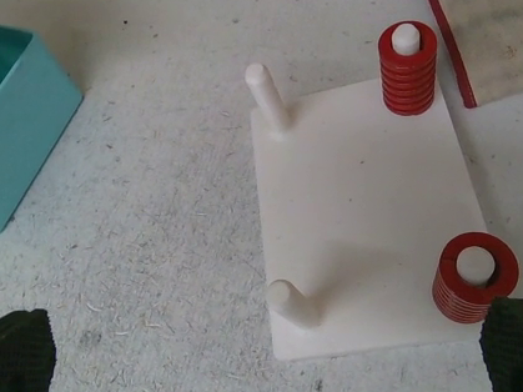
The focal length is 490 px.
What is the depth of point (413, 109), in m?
0.286
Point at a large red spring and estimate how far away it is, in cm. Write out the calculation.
Location: (408, 75)
Endpoints: (381, 68), (435, 68)
Apparent span = 435 - 381 = 54 px
Real span ~ 2.8 cm
Distance = focal length * real span / apparent span = 490 * 2.8 / 54 = 25.4 cm
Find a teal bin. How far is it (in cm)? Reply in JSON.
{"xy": [25, 100], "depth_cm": 33.9}
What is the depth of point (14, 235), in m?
0.354
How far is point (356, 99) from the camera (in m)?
0.311
